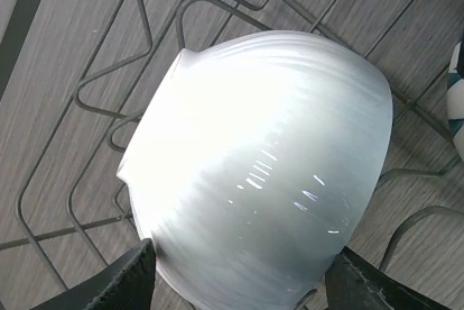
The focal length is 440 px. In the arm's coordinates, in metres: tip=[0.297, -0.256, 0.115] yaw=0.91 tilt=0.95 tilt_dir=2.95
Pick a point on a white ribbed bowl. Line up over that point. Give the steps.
White ribbed bowl: pixel (251, 163)
Spot straight below the gripper: (244, 248)
Error right in the image ≈ 0.014 m
Error up in the image ≈ 0.029 m
Image right, in the arm's axes = (cos(yaw), sin(yaw)) = (cos(0.91), sin(0.91)) = (0.614, 0.790)
Image up, in the arm's axes = (-sin(yaw), cos(yaw)) = (-0.790, 0.614)
Move = error right × image right + error up × image up = 0.014 × (0.614, 0.790) + 0.029 × (-0.790, 0.614) = (-0.014, 0.029) m
Goal = tip + move = (0.297, -0.256) + (-0.014, 0.029) = (0.283, -0.227) m
Distance to move = √((-0.014)² + 0.029²) = 0.032 m
Lined up already (within 0.02 m)? 0.032 ≥ 0.02, so no
